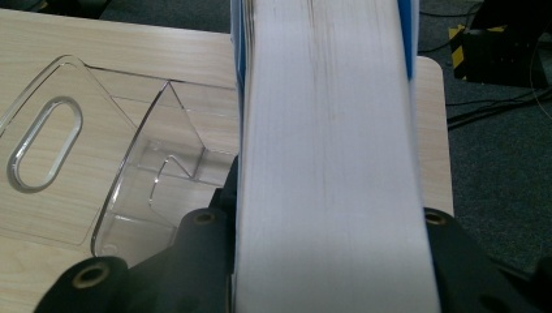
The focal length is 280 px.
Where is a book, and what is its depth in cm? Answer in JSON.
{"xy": [333, 256], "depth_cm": 6.3}
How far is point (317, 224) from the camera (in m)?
0.066
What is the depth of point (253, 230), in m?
0.066
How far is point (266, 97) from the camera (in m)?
0.077
